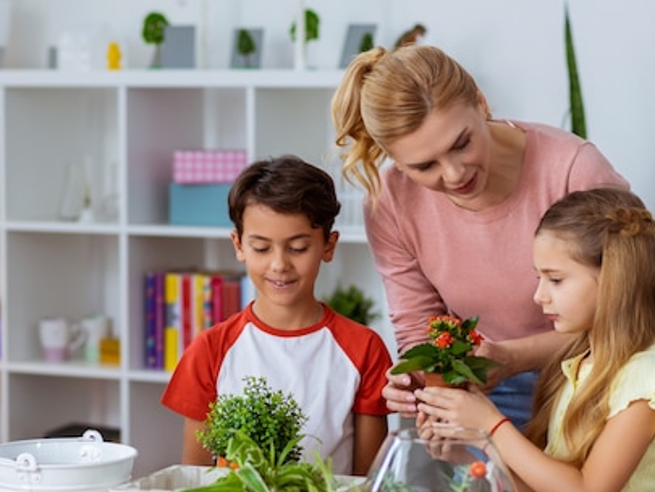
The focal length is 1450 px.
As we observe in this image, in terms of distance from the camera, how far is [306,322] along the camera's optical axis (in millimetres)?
2384

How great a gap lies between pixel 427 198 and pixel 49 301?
2.04m

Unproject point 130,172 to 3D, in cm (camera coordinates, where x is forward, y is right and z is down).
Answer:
(392, -53, -20)

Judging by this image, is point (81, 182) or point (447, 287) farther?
point (81, 182)

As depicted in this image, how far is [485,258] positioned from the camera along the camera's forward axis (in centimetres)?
243

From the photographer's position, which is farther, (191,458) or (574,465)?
(191,458)

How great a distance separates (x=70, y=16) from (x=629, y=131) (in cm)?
167

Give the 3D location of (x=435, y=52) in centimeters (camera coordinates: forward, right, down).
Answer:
(221, 16, -29)

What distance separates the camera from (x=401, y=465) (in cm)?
148

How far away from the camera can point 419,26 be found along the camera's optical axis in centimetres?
373

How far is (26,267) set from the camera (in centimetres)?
415

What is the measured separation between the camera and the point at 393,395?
207cm

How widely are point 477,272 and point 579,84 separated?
1.45 meters

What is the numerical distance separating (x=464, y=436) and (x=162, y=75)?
8.30 feet

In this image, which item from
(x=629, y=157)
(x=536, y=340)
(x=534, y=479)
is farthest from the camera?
(x=629, y=157)

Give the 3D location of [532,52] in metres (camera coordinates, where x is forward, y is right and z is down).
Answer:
(3.87, 0.54, -0.51)

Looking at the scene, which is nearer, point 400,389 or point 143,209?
point 400,389

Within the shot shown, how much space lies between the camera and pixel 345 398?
7.61 ft

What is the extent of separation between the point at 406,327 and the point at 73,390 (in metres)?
2.07

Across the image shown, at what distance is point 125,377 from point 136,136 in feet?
2.16

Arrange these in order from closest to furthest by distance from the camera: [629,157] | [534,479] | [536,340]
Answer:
[534,479] → [536,340] → [629,157]

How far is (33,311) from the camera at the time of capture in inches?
164

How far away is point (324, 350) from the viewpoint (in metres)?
2.35
